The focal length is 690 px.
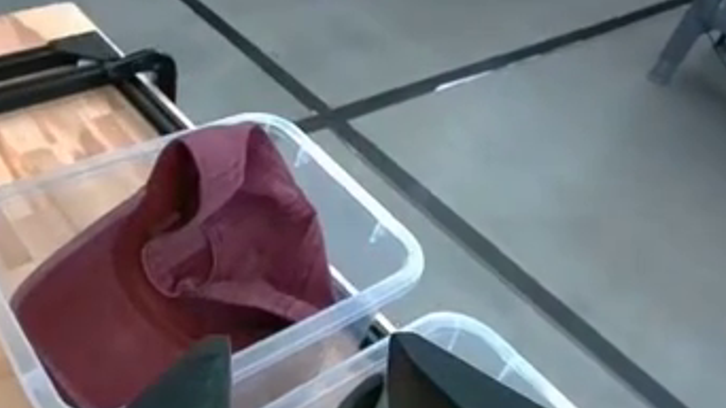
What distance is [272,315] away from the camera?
41.1 cm

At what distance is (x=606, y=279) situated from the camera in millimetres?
2046

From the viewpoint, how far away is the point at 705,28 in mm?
2900

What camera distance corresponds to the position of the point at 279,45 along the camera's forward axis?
2.595 meters

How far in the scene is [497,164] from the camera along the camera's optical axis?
2.343 m

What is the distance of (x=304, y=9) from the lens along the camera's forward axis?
284.6 cm

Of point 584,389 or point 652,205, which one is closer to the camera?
point 584,389

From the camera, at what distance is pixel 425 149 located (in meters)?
2.316

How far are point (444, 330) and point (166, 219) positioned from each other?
0.179 m

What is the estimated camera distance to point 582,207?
2.277m

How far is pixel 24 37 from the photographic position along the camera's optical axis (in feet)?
2.575

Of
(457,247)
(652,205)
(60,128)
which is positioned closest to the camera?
(60,128)

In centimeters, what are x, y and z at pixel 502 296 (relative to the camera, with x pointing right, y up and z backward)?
(36.2, -24.9, -189.9)

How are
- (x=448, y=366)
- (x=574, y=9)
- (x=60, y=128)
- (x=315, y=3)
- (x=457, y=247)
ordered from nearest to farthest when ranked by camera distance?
1. (x=448, y=366)
2. (x=60, y=128)
3. (x=457, y=247)
4. (x=315, y=3)
5. (x=574, y=9)

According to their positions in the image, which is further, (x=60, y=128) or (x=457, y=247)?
(x=457, y=247)

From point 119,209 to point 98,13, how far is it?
2355mm

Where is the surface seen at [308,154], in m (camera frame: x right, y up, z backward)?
(-0.042, 0.037, -0.525)

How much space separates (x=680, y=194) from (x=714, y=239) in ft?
0.664

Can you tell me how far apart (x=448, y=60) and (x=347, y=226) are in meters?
2.362

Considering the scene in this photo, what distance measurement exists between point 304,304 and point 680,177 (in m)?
2.371

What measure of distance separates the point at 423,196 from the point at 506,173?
1.105 ft

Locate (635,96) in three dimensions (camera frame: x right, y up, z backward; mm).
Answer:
(1037, 407, -2884)

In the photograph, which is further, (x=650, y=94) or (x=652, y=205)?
(x=650, y=94)
